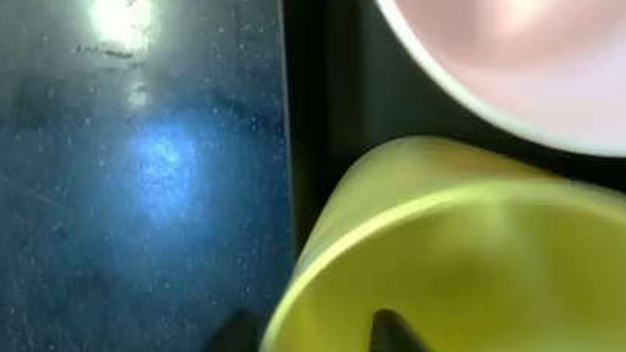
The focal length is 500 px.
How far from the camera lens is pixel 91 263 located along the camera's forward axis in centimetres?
17.0

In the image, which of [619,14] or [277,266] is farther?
[277,266]

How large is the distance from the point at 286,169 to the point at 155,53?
2.13 inches

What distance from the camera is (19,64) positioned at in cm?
15.3

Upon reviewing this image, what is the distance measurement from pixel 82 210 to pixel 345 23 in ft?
0.344

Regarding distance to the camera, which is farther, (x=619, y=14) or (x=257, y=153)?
(x=257, y=153)

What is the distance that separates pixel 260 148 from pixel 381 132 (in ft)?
0.125

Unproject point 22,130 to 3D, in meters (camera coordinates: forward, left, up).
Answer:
(0.158, 0.095, 0.015)

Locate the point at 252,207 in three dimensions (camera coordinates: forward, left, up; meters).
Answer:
(0.165, 0.020, -0.011)

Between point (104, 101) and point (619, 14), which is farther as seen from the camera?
point (104, 101)

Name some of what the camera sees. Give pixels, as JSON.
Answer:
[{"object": "yellow cup", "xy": [500, 312]}]

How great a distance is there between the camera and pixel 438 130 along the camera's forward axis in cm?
15.1

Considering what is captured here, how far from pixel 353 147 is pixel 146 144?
0.066 meters

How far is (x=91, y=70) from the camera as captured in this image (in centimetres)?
15.3

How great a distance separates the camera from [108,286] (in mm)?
172

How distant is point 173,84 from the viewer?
15.4 cm

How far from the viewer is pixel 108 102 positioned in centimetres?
15.6

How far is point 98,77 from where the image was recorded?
6.06 inches
